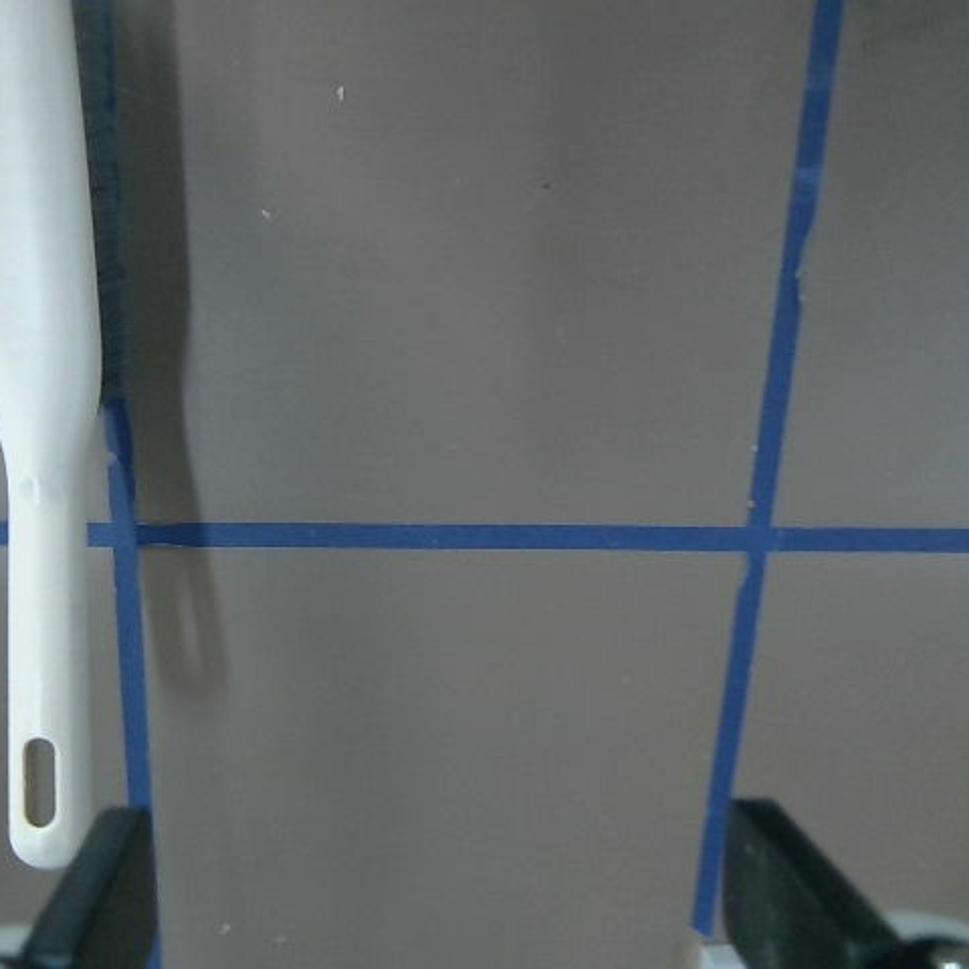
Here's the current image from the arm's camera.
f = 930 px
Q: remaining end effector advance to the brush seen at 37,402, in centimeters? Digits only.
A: 13.2
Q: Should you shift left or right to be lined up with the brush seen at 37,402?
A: left
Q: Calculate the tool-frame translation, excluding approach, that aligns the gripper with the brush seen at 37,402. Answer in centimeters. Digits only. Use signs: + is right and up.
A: (-11.2, 7.2)
